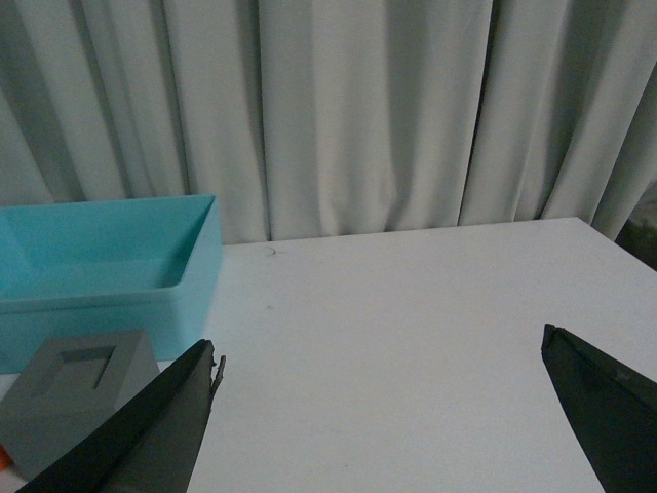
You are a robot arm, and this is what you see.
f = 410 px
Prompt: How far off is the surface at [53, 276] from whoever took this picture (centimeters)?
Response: 61.0cm or so.

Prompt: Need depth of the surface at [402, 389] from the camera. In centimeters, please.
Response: Its depth is about 42.1cm.

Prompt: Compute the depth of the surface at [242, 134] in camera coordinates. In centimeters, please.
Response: Its depth is about 58.6cm.

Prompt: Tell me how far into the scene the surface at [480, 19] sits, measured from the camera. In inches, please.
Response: Around 20.1in.

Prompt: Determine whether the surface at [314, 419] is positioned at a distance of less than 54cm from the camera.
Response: Yes

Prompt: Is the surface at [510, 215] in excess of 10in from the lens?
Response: Yes

